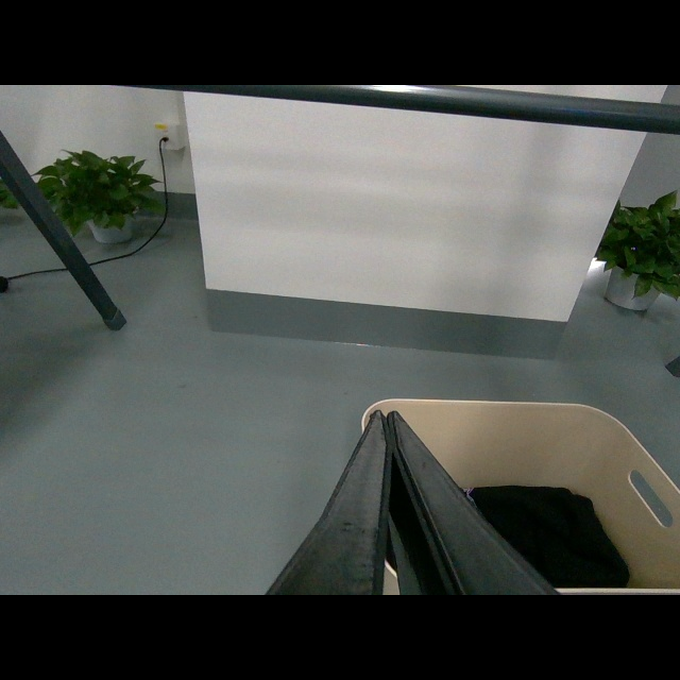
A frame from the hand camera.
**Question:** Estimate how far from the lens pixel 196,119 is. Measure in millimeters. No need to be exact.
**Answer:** Approx. 822 mm

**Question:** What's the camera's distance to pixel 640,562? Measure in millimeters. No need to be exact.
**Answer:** Approx. 538 mm

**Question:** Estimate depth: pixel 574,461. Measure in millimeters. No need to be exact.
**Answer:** Approx. 638 mm

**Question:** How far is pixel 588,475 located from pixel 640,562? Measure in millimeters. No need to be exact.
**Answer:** Approx. 124 mm

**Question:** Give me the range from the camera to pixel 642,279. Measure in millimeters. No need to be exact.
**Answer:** Approx. 1312 mm

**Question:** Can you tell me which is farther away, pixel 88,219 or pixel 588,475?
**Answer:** Pixel 88,219

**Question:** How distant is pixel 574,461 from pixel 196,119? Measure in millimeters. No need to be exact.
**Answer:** Approx. 906 mm

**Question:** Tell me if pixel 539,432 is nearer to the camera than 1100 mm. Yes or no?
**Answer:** Yes

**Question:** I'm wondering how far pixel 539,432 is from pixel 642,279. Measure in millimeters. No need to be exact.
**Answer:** Approx. 1006 mm

